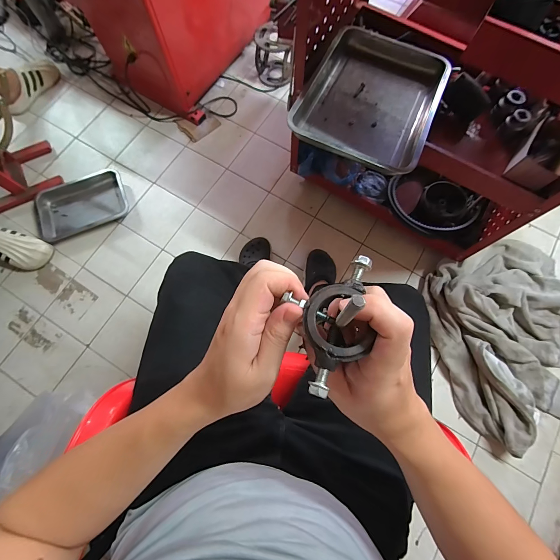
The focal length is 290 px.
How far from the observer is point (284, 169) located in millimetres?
1090

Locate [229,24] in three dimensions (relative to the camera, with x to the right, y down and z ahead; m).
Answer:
(-0.195, -0.982, 1.107)

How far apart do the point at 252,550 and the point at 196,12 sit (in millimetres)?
1558

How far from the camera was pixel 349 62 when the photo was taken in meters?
0.71

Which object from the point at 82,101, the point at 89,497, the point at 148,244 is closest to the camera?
the point at 89,497

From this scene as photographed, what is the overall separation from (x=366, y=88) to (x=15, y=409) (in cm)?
130.5

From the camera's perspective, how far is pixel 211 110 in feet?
3.75

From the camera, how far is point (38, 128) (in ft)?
3.64

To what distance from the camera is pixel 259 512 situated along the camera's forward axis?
291 millimetres

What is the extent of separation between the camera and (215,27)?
1.05 metres

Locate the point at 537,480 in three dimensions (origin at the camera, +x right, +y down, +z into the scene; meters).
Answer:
(0.729, 0.569, 0.817)

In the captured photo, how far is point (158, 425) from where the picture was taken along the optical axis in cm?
23.2

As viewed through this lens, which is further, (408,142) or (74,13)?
(74,13)

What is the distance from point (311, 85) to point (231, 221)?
51.0cm

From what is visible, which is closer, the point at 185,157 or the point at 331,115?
the point at 331,115

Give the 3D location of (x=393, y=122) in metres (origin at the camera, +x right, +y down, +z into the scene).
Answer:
(0.264, -0.367, 0.671)

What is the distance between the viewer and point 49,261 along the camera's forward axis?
3.213ft

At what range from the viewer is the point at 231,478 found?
32.9cm

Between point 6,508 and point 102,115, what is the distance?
1323mm

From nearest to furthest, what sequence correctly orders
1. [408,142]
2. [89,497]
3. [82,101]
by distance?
[89,497] < [408,142] < [82,101]

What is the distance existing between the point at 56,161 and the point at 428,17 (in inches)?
58.43

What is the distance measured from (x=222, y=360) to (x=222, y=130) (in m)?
1.15

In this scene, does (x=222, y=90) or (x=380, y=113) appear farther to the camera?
(x=222, y=90)
